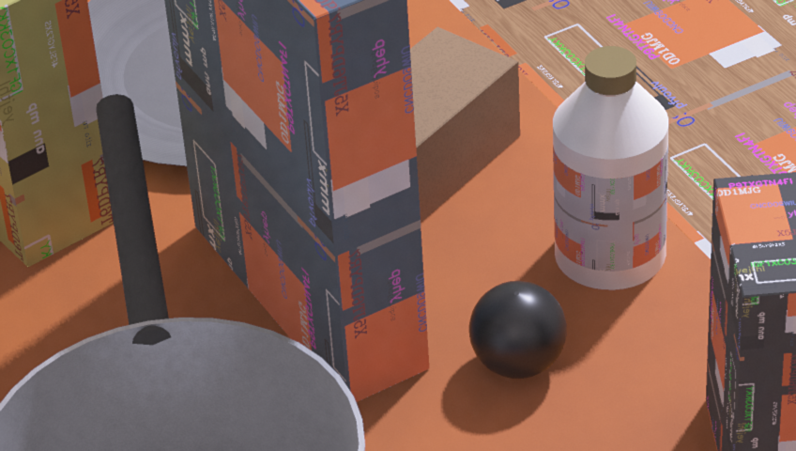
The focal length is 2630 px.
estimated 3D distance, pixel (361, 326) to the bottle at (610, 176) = 17 centimetres.
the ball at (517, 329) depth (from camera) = 150 centimetres.
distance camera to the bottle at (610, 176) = 153 centimetres.
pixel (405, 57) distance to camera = 139 centimetres.
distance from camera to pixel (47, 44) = 155 centimetres.
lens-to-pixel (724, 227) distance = 138 centimetres.
